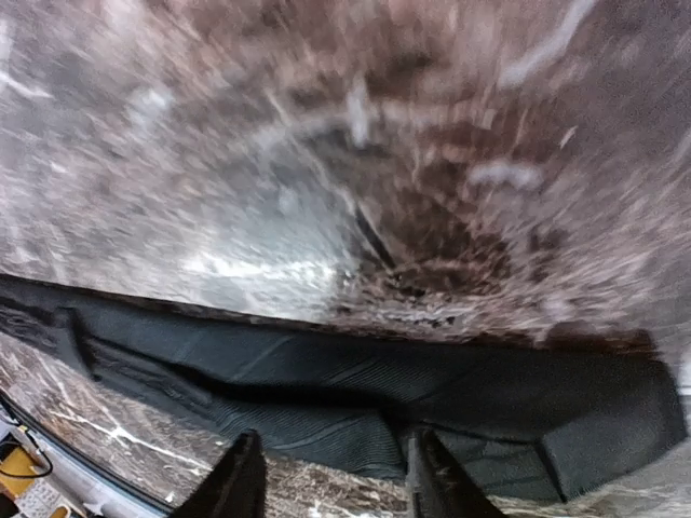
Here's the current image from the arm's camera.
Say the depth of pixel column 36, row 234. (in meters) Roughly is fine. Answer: 0.13
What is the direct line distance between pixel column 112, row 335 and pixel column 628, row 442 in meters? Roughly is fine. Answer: 0.20
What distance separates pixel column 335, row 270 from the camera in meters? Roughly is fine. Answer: 0.09
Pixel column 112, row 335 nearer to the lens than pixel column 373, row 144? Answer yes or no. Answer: no
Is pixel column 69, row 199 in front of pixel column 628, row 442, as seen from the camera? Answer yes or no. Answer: no
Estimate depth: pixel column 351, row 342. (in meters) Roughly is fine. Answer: 0.10
